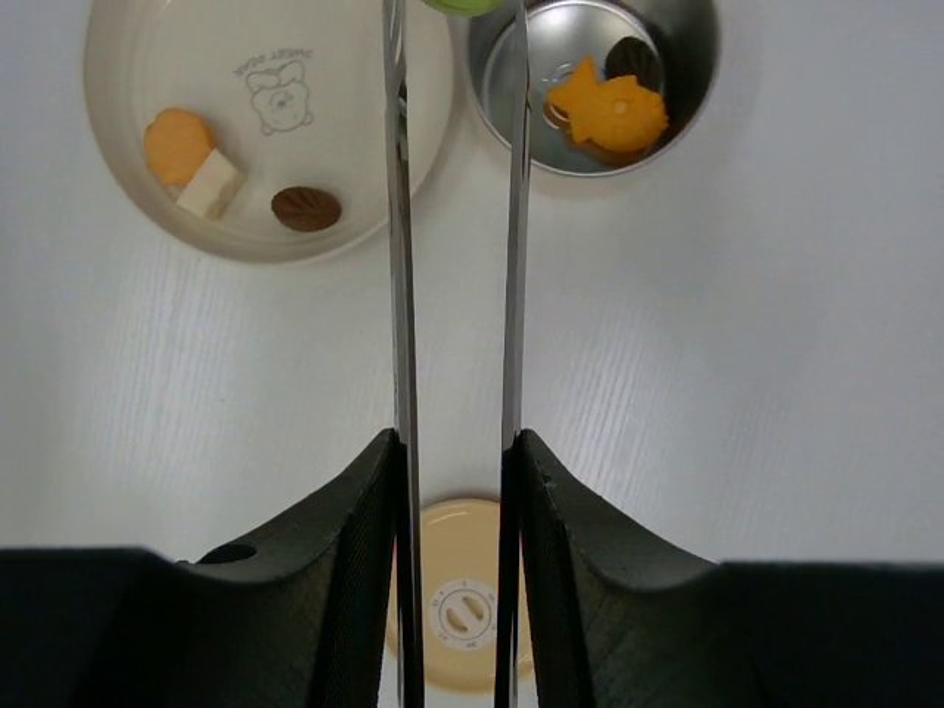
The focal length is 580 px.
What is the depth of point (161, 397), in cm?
34.2
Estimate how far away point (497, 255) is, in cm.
32.7
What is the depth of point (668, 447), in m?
0.334
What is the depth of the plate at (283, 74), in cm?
30.9
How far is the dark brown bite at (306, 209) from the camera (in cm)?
31.1
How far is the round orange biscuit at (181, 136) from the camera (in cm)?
32.3
